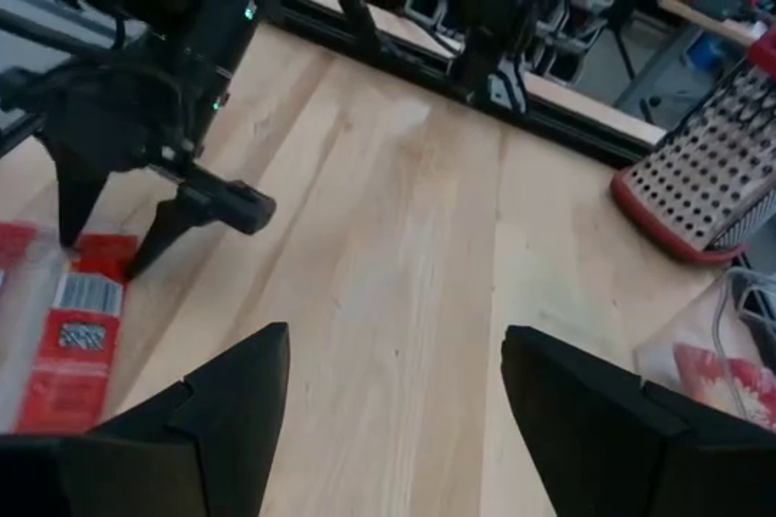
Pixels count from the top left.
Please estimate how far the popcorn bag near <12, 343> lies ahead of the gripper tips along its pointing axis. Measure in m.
0.15
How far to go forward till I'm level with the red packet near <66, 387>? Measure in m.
0.13
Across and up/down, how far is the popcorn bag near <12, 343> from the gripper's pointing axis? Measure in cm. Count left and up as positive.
22, -9
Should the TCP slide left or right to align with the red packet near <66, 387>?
left
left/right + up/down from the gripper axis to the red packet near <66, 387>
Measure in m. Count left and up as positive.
0.18, -0.11
